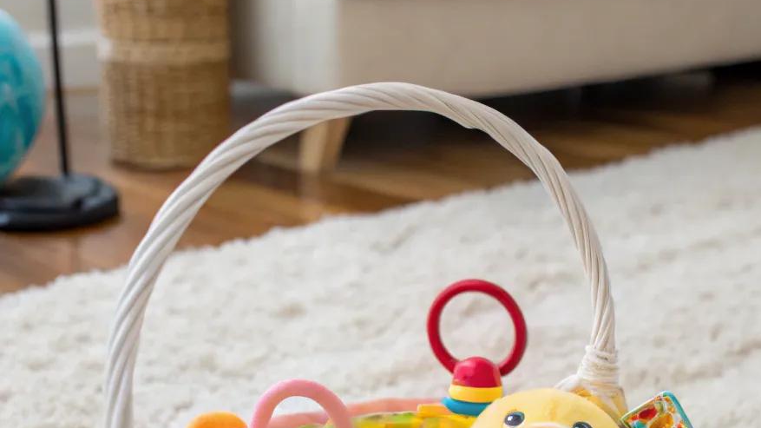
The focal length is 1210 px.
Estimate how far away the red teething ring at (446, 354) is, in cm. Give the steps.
Opposite edges: (425, 329), (527, 329)
True span ≈ 8.0 cm
Span in pixels = 527 − 425 = 102 px
Distance = focal length × true span ÷ span in pixels = 1210 × 8.0 ÷ 102 = 94.9 cm
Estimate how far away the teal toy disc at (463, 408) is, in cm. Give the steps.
Opposite edges: (443, 399), (489, 404)
True span ≈ 3.5 cm
Span in pixels = √((489 − 443)² + (404 − 399)²) = 46 px
Distance = focal length × true span ÷ span in pixels = 1210 × 3.5 ÷ 46 = 92.1 cm
